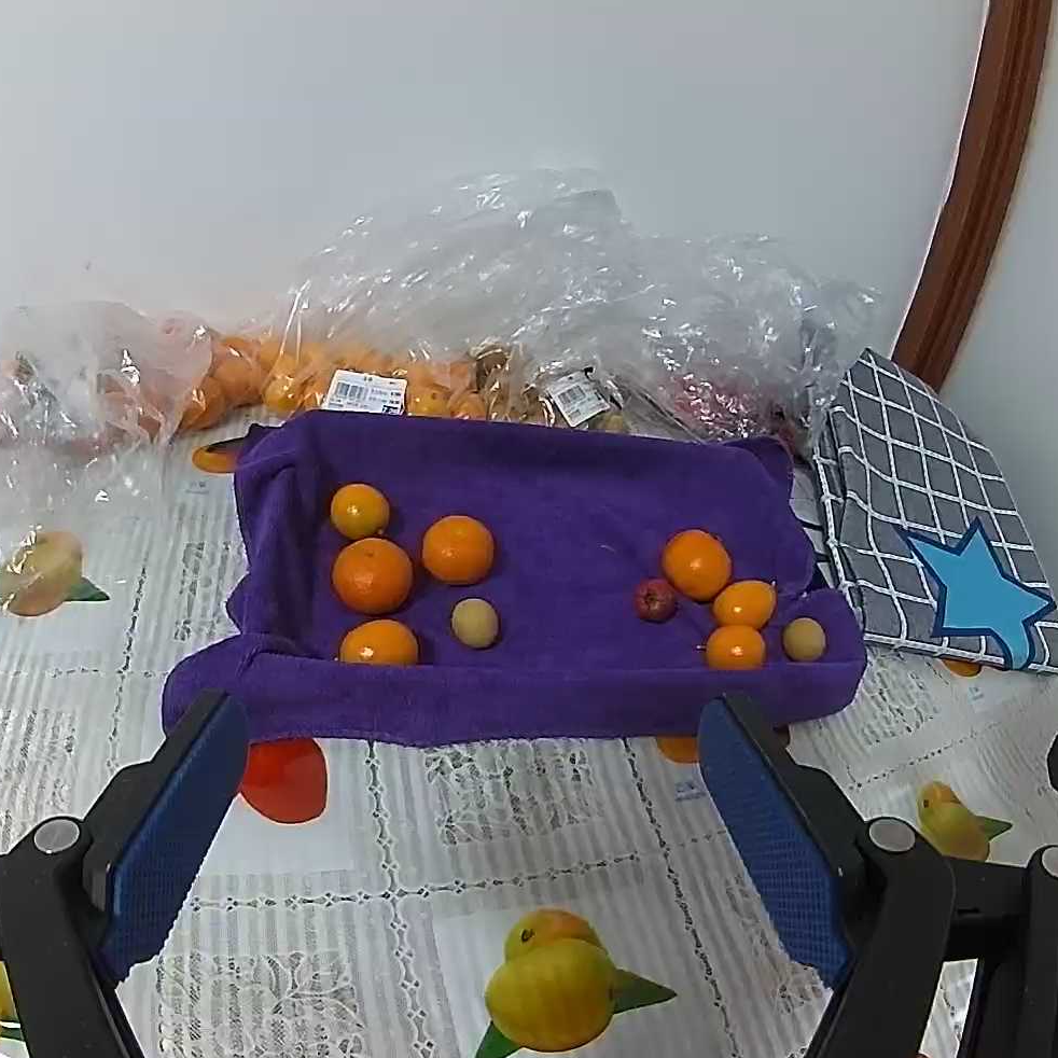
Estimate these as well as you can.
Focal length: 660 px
- From a fixed spot the same distance from both, which of the purple towel at (578, 510) or the orange at (374, 573) would need less zoom to fill the frame? Format: JSON
- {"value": "the purple towel"}
- Which direction, left or right, would the blue star need to go to end up on the other side of the orange at (374, 573) as seen by the camera? Format: JSON
- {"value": "left"}
- In a mirror-image copy of this picture, where would the orange at (374, 573) be relative to the blue star: right or left? Format: JSON
- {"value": "right"}
- Suppose the orange at (374, 573) exactly fills one box and the purple towel at (578, 510) exactly fills another. Which box holds the purple towel at (578, 510), the smaller box or the bigger box? Format: JSON
- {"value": "the bigger box"}
- From the viewpoint of someone looking back toward the camera, is the grey checked cloth at (894, 461) on their right or left? Format: JSON
- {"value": "left"}
- If this photo were rotated 180 degrees, would the grey checked cloth at (894, 461) end up right of centre? Format: JSON
- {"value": "no"}
